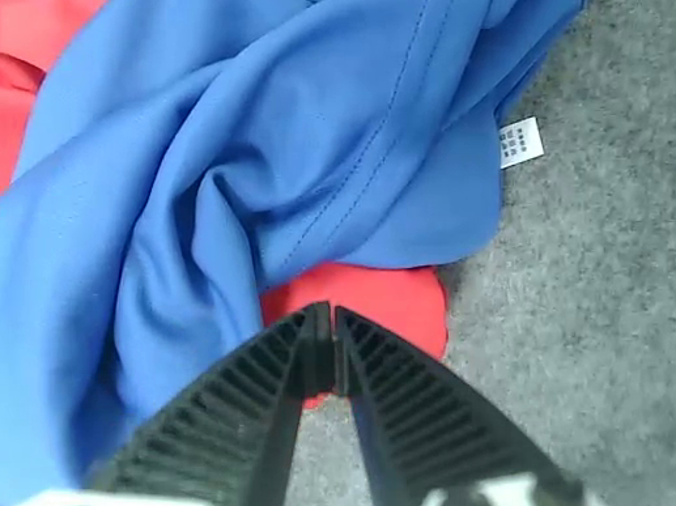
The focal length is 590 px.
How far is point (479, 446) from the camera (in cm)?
8.6
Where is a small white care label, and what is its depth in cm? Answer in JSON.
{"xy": [519, 137], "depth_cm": 20.6}
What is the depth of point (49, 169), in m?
0.169
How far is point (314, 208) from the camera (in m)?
0.189
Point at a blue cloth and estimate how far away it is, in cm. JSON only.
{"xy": [284, 100], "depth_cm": 17.7}
